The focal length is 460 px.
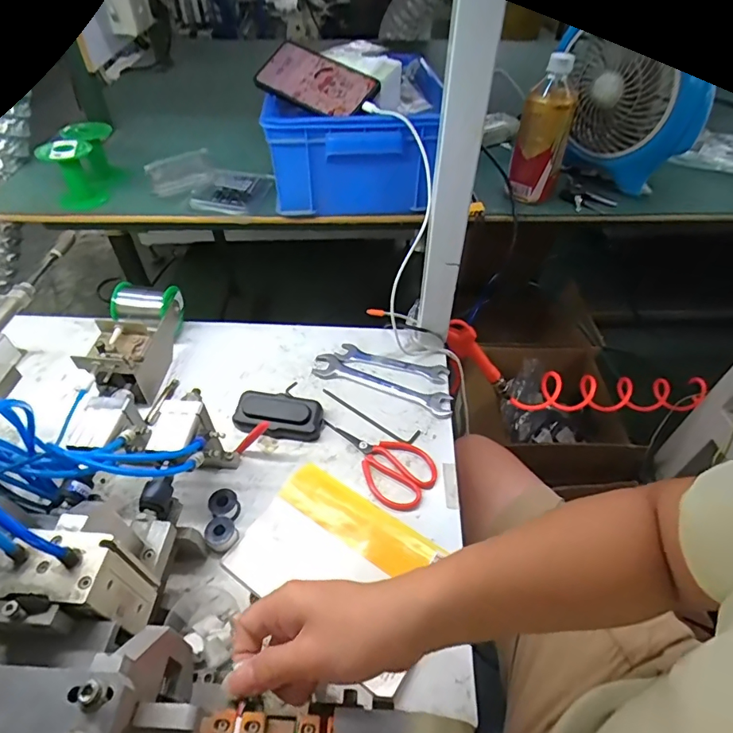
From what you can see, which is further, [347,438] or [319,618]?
[347,438]

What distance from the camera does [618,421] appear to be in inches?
41.26

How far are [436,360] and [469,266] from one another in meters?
0.63

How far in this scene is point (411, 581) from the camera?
0.29 metres

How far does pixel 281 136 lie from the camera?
570mm

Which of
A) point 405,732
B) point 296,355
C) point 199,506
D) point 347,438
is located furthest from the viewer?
point 296,355

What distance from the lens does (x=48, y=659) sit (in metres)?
0.28

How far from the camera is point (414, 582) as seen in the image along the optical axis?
29.3 cm

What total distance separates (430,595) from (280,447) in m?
0.31

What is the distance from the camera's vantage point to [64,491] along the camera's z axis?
41.2cm

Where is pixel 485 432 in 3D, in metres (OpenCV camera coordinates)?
(0.273, 0.153, 1.062)

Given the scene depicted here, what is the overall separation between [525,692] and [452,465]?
9.52 inches

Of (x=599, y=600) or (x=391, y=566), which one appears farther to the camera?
(x=391, y=566)

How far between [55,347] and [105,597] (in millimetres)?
499

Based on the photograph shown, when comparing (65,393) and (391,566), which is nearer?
(391,566)

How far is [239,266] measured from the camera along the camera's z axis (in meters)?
1.63

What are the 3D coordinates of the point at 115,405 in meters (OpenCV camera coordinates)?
(-0.256, 0.039, 0.472)

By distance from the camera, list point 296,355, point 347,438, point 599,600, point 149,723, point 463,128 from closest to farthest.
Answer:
1. point 149,723
2. point 599,600
3. point 463,128
4. point 347,438
5. point 296,355

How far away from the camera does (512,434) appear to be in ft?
3.48

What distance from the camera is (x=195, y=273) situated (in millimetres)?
1666

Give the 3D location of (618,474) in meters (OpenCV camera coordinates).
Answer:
(0.517, 0.221, 0.948)

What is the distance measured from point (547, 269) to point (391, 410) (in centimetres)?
63.6

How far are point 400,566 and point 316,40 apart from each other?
169.6cm
